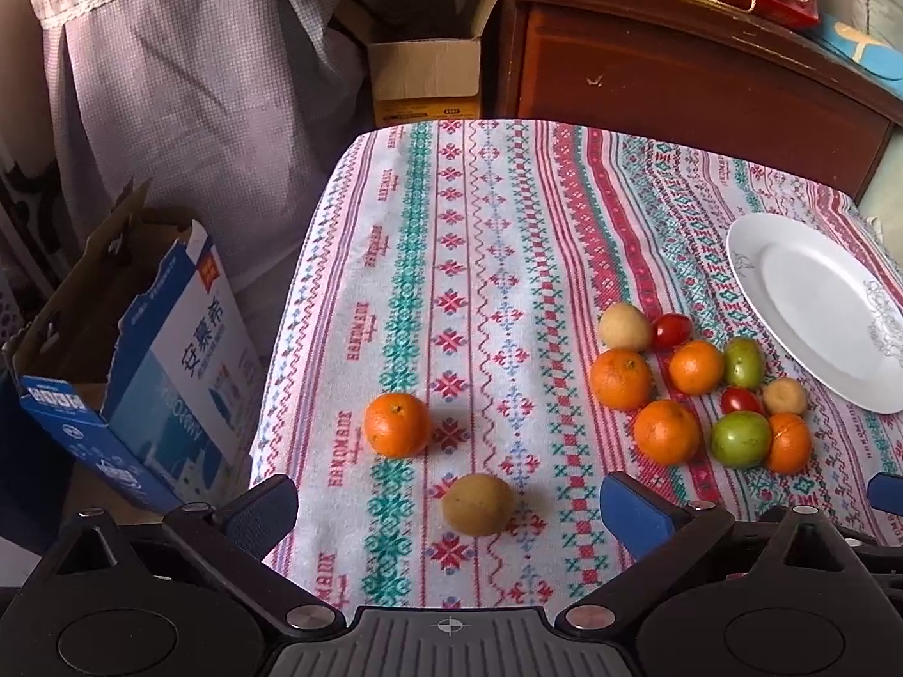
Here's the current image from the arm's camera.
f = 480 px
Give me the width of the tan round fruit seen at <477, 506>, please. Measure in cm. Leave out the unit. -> 2.7
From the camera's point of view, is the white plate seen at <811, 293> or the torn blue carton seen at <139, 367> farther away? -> torn blue carton
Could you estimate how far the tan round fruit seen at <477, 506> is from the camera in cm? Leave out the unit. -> 17.8
